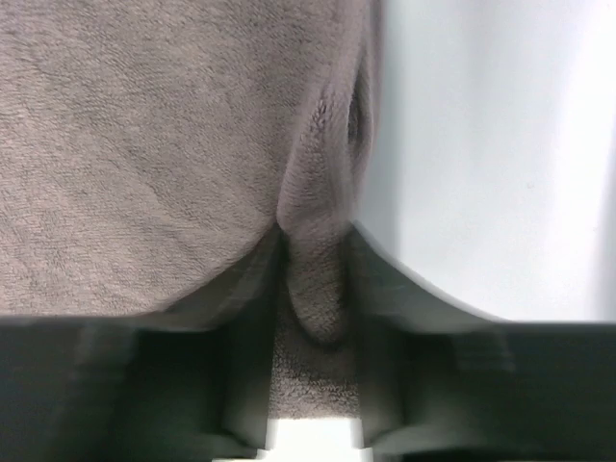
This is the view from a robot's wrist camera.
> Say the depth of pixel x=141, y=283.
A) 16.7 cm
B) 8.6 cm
A) 16.7 cm
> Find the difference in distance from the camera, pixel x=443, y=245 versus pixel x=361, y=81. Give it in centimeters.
2.9 cm
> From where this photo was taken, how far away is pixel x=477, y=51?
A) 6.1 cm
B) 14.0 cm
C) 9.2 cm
B) 14.0 cm
